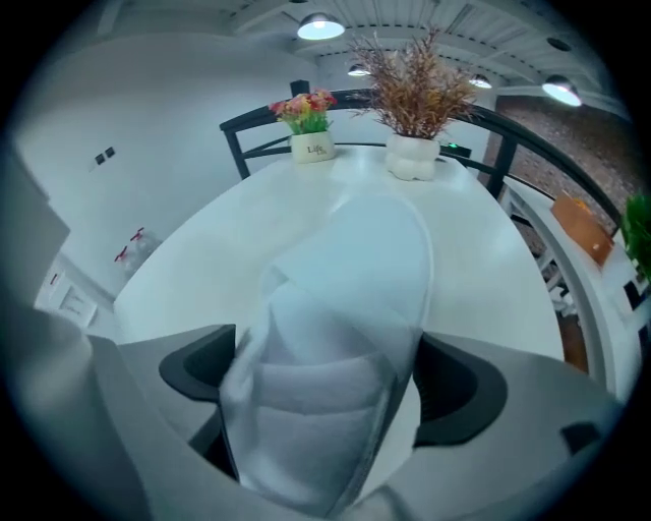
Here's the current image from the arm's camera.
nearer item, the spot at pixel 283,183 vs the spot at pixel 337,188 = the spot at pixel 337,188
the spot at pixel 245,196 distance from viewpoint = 334mm
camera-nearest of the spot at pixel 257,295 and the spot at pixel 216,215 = the spot at pixel 257,295
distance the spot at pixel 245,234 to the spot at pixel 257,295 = 134mm
